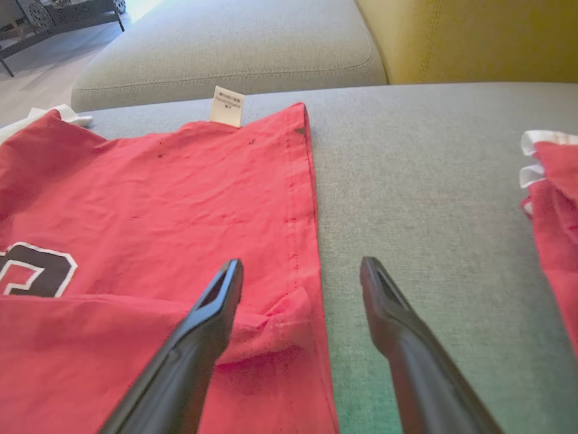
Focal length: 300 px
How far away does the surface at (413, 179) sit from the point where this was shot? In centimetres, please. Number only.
19.7
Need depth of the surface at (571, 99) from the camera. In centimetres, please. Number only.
29.1
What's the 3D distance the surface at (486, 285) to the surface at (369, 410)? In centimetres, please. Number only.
8.3
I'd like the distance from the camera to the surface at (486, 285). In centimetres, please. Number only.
14.0
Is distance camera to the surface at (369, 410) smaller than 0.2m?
Yes.
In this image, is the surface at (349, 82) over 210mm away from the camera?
Yes.
